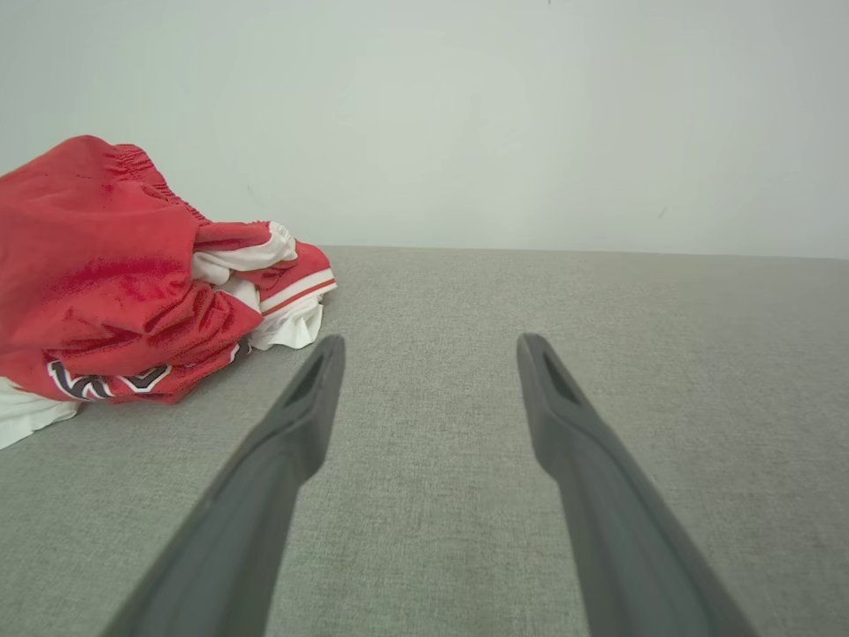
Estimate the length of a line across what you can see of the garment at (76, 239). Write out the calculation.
True size ≈ 14.9 cm
Endpoints: (50, 150), (123, 400)
Size in pixels = √((123 − 50)² + (400 − 150)²) = 260 px
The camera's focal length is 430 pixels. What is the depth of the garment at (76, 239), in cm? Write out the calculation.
Depth = focal length × true size / size in pixels = 430 × 14.9 / 260 = 24.6 cm
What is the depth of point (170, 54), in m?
0.551
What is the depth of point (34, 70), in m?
0.572
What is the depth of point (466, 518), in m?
0.199
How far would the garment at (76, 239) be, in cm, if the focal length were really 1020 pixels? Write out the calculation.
Depth = focal length × true size / size in pixels = 1020 × 14.9 / 260 = 58.5 cm
